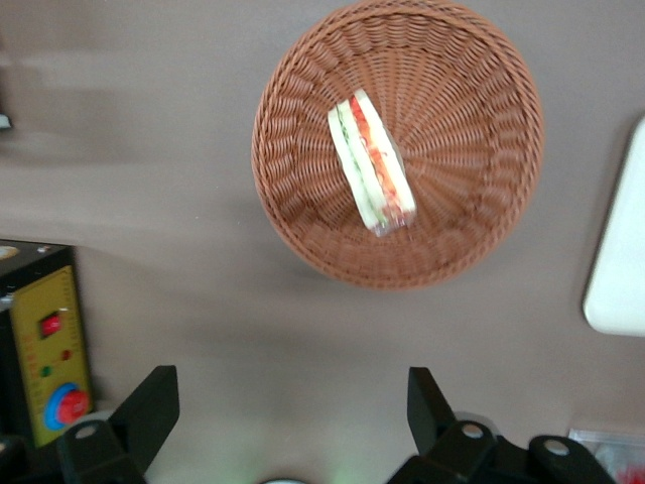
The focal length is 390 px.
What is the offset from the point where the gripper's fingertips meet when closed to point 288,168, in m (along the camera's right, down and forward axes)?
(-0.030, -0.142, 0.283)

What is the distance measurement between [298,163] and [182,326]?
28.0cm

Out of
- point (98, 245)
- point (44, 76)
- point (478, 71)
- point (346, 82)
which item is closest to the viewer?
point (478, 71)

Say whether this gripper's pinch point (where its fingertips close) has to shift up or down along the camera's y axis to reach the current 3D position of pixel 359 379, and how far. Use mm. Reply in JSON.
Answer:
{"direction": "down", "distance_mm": 133}

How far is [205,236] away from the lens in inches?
19.64

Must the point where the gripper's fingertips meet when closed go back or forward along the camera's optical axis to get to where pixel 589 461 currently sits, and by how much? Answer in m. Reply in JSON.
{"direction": "back", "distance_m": 0.072}

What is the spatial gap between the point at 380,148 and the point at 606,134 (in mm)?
267

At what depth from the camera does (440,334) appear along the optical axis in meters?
0.52

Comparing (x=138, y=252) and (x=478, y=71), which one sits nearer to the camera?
(x=478, y=71)

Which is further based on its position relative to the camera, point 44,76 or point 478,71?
point 44,76

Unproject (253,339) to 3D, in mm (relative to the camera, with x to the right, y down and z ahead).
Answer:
(-99, 127, 540)

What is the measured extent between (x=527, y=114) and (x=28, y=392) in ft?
2.04

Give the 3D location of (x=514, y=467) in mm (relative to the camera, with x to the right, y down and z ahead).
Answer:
(48, 55, 98)

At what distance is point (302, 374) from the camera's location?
0.55m

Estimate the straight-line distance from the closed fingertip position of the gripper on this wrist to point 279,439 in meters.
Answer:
0.49

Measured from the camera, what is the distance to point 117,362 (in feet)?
1.86

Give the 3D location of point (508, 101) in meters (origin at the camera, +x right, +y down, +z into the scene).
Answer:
(0.182, -0.145, 0.386)

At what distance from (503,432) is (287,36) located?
0.59 meters

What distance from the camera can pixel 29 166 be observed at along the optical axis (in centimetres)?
48.8

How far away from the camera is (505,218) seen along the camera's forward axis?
0.41 m

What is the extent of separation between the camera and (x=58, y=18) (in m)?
0.43

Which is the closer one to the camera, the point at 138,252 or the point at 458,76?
the point at 458,76

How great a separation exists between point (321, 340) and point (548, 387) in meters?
0.32

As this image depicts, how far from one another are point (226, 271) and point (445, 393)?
13.63 inches

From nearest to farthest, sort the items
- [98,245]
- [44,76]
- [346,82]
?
[346,82] < [44,76] < [98,245]

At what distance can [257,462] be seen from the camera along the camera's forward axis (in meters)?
0.61

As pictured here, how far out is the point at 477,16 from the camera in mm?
352
